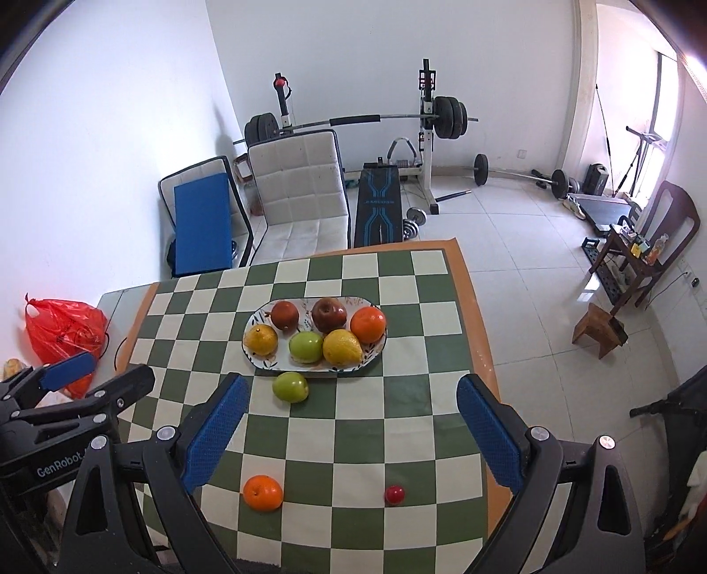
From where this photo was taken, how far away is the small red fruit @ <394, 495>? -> 314 millimetres
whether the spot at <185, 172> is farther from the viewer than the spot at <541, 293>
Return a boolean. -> false
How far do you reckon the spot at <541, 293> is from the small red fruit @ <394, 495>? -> 1517 millimetres
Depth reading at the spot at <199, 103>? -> 1209 millimetres
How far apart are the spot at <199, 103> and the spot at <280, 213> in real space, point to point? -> 1086 millimetres
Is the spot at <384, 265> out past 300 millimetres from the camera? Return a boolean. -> true
